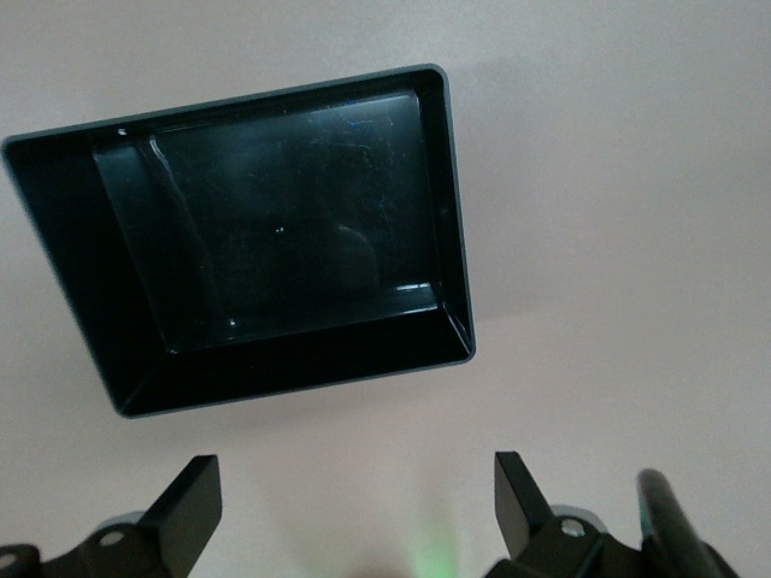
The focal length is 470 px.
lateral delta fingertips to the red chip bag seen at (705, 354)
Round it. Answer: I can't tell, because I don't see any red chip bag.
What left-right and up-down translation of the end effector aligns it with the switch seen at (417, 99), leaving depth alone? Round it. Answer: This image doesn't seem to have a switch in it.
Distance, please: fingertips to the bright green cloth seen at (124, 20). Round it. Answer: This image doesn't seem to have a bright green cloth in it.
vertical offset of the glossy black box seen at (277, 229) from the tool axis in the gripper frame? Round it. Answer: 3 inches up
